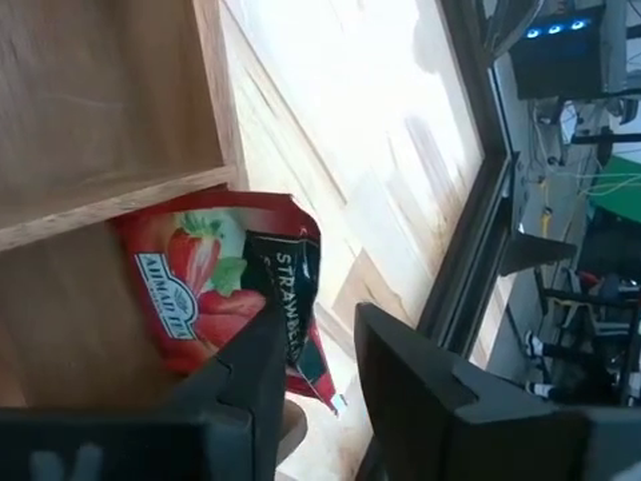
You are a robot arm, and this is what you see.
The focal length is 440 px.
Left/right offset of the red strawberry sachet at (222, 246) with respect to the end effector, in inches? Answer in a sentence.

Laterally, the red strawberry sachet at (222, 246) lies away from the gripper tips by 1.0 inches to the left.

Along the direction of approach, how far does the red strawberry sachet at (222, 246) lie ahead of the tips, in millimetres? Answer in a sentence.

Looking down the gripper's axis, the fingertips are behind the red strawberry sachet at (222, 246) by 15 millimetres.

